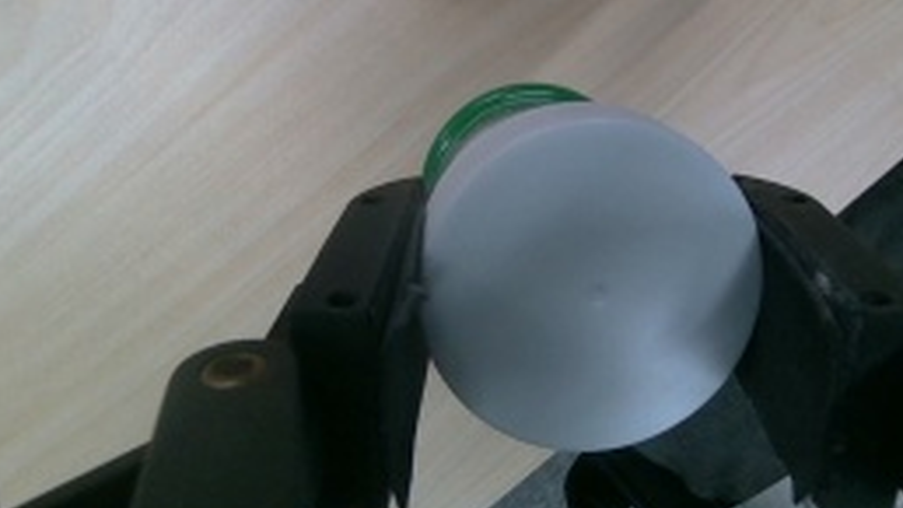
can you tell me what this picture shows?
a black gripper is holding a container with a round, greyish-white top and a bit of green showing behind it, above a light wood-grain surface.
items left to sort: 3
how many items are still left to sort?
3 items
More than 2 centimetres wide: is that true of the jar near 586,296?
yes
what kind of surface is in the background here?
it's a pale surface with a light wood grain.
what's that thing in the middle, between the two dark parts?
it looks like a container with a smooth, round, pale grey lid, seen from above.
